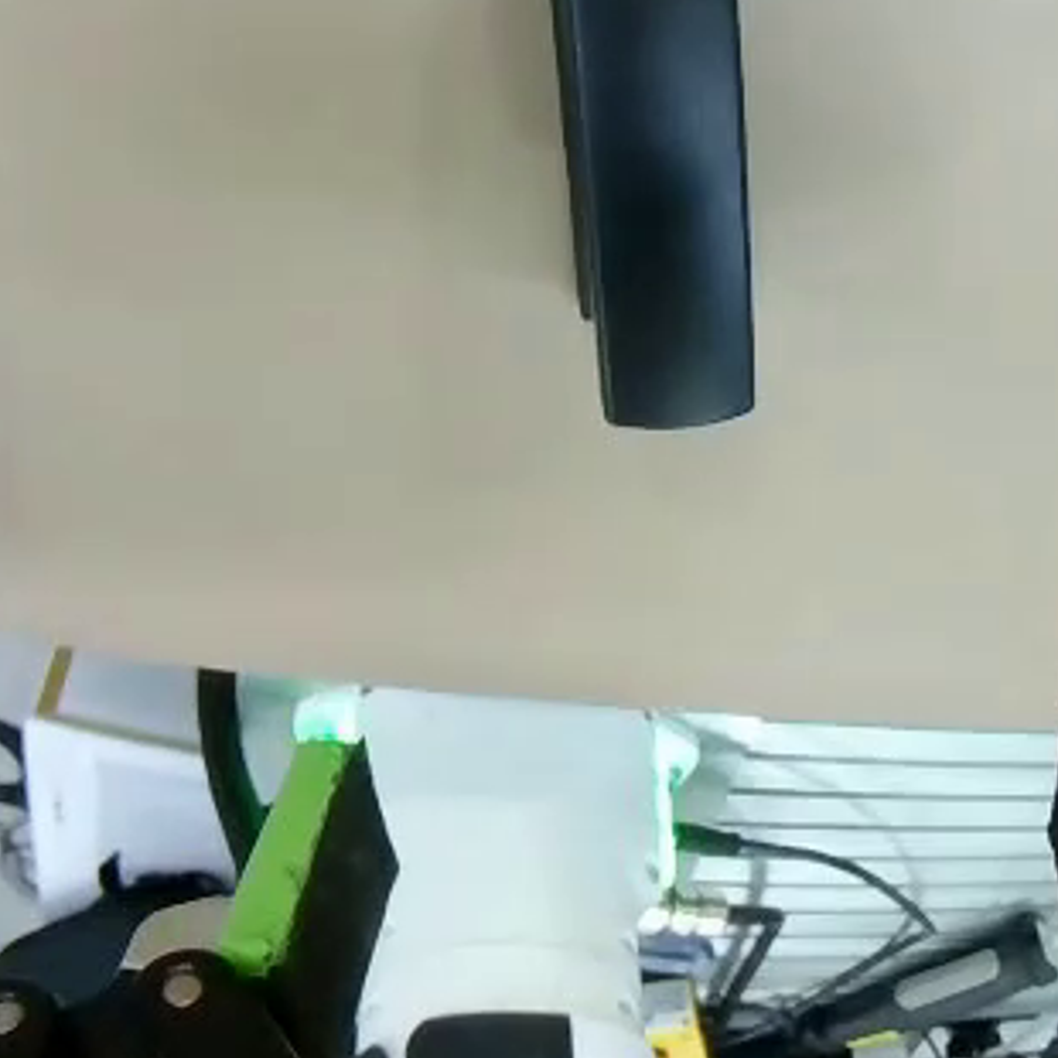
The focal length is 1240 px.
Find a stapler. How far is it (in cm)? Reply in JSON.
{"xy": [646, 76], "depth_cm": 19.4}
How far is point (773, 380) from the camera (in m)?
0.293
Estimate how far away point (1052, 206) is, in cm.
27.0
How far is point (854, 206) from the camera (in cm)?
26.7
